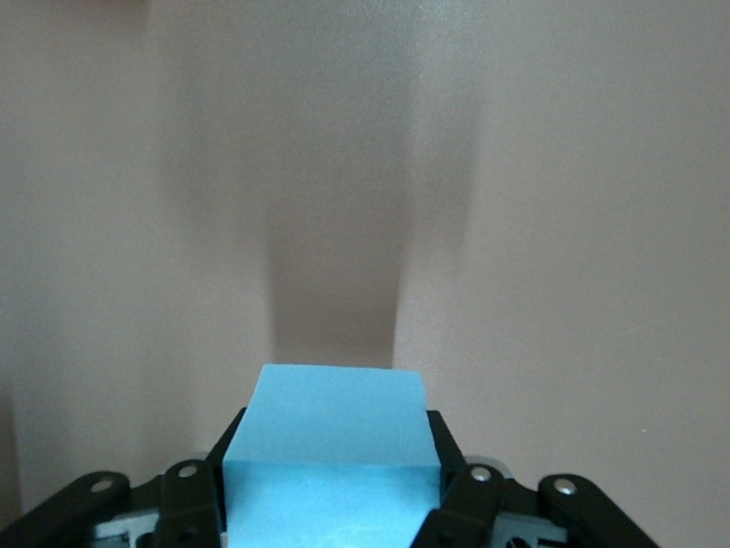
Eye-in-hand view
Taking 8 cm as the threshold, is the surface at (x=339, y=140) beyond it from the camera? (Y/N)
Answer:
Y
Camera-wise, the surface at (x=192, y=117) or the surface at (x=500, y=435), which is closer? Tell me briefly.
Answer:
I'd say the surface at (x=192, y=117).
For this image, determine the depth of the surface at (x=449, y=344). Tell me briefly.
Answer:
22.9 cm.
